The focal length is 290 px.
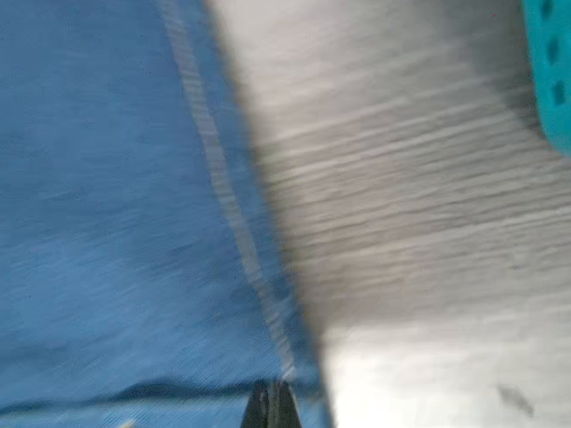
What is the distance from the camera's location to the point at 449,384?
0.108m

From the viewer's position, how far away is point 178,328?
11.5 centimetres

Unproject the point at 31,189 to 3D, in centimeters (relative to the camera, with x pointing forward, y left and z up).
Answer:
(12.1, 10.7, 1.0)

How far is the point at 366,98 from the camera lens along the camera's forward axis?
4.41 inches

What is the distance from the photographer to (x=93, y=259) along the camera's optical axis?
116 millimetres

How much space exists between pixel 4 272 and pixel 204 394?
100 mm

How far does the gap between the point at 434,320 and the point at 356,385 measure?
0.126 ft

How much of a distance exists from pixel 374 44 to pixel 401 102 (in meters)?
0.022

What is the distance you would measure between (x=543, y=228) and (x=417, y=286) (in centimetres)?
4.4

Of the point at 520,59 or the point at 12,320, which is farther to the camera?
the point at 12,320

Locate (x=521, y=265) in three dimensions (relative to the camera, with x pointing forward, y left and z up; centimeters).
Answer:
(10.3, -8.1, -1.7)

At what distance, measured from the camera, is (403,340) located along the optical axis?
111 millimetres

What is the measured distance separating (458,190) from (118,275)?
0.435ft

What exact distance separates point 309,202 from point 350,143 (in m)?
0.026

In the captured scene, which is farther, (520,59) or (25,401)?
(25,401)

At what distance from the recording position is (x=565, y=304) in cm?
10.1

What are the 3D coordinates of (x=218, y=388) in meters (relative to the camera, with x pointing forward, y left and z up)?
(0.116, 0.027, -0.066)

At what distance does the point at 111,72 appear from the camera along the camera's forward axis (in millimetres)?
118

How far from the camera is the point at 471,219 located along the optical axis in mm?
106

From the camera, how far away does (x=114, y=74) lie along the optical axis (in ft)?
0.387
